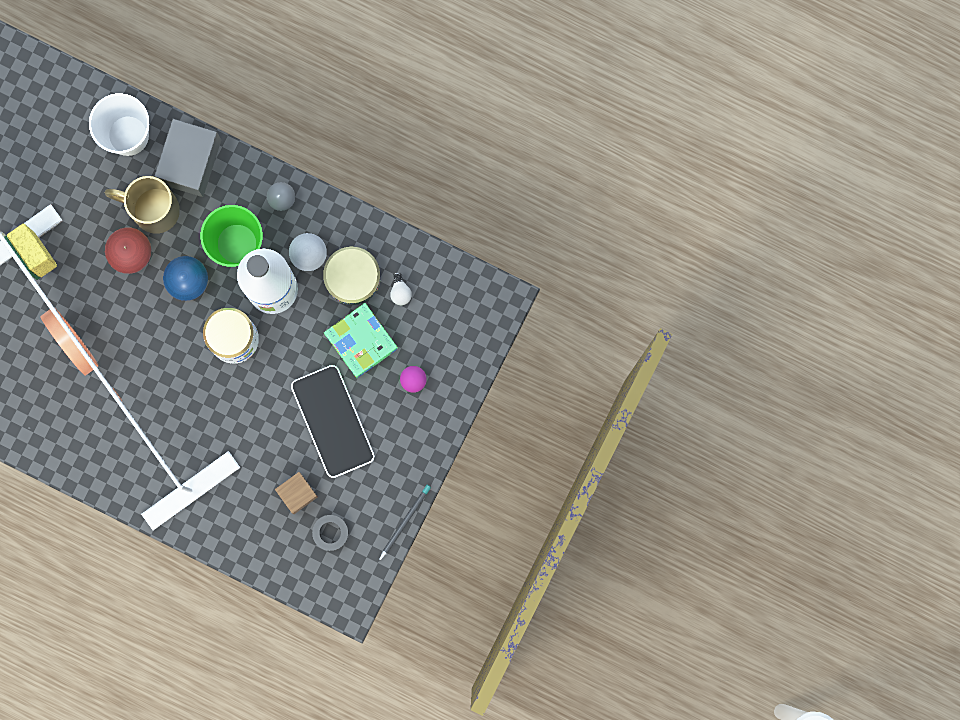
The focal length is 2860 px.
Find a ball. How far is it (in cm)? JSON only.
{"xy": [185, 278], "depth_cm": 423.7}
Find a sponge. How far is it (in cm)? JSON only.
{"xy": [30, 251], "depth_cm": 416.4}
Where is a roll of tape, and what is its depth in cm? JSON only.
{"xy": [68, 342], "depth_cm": 415.5}
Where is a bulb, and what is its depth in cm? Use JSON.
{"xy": [400, 291], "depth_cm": 427.1}
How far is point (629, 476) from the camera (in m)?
5.131
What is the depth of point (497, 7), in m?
5.201
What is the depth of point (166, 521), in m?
4.273
